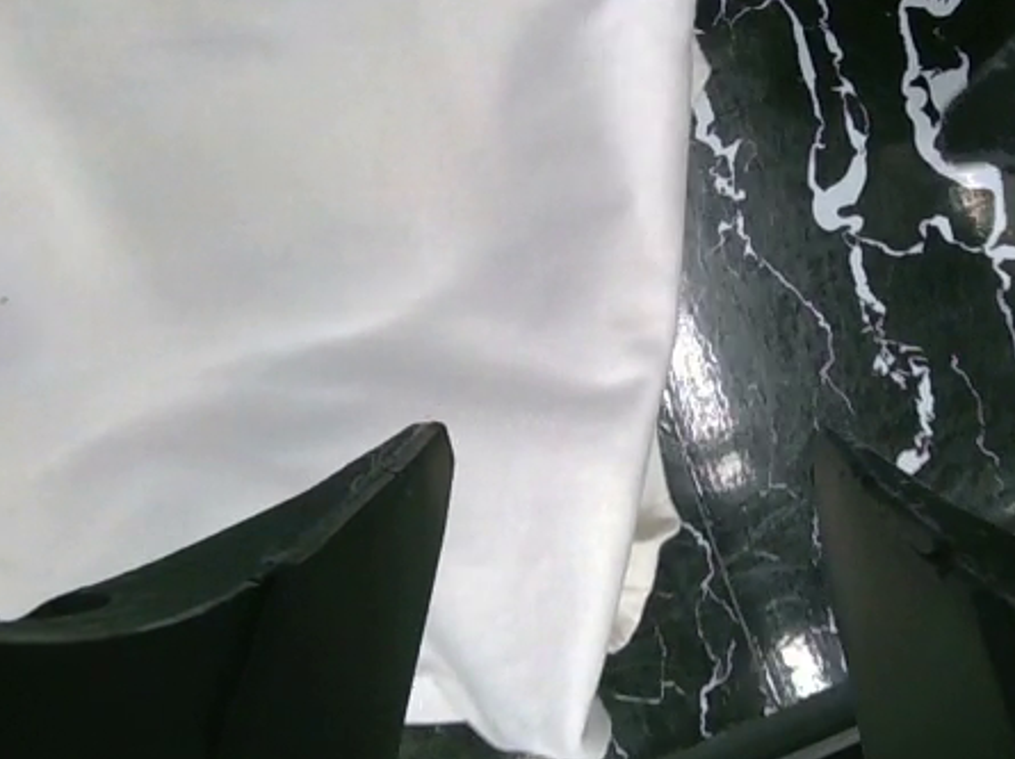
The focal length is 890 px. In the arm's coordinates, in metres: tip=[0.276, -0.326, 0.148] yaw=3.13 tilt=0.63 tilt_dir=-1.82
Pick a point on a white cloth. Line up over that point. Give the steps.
White cloth: pixel (302, 83)
Going straight down, the gripper lands at: (572, 324)
Offset right in the picture: about -0.066 m
Offset up in the picture: about 0.062 m
Picture right, in the arm's axes = (cos(yaw), sin(yaw)) = (cos(3.13), sin(3.13)) = (-1.000, 0.012)
Picture up, in the arm's axes = (-sin(yaw), cos(yaw)) = (-0.012, -1.000)
Move = offset right * picture right + offset up * picture up = -0.066 * (-1.000, 0.012) + 0.062 * (-0.012, -1.000) = (0.065, -0.063) m
Goal = tip + move = (0.276, -0.326) + (0.065, -0.063) = (0.341, -0.389) m
Length of the move = sqrt(0.065^2 + (-0.063)^2) = 0.091 m
Lined up before moving (within 0.02 m)? 0.091 >= 0.02, so no
